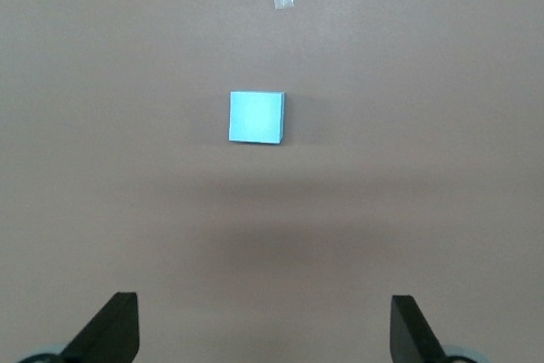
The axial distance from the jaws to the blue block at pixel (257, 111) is 36.3 cm.
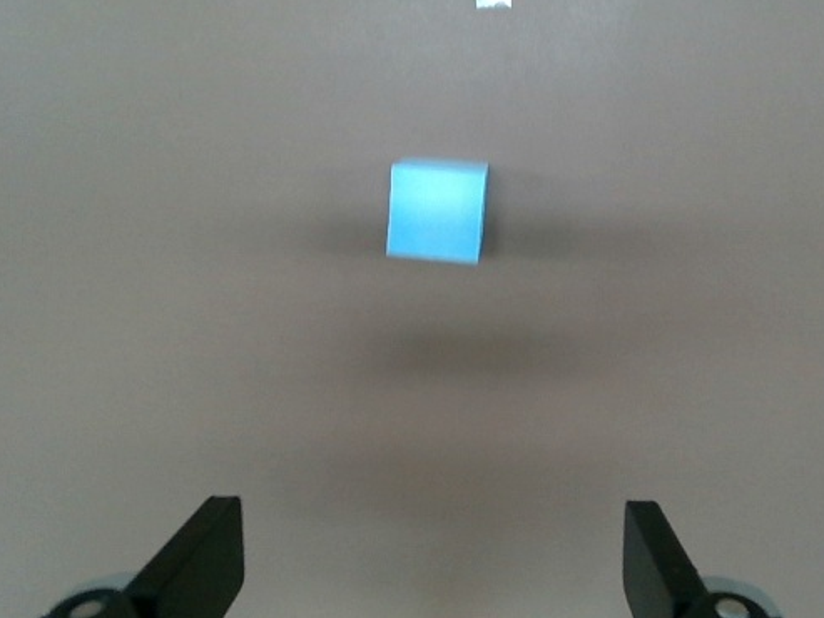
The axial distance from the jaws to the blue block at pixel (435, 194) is 27.3 cm.
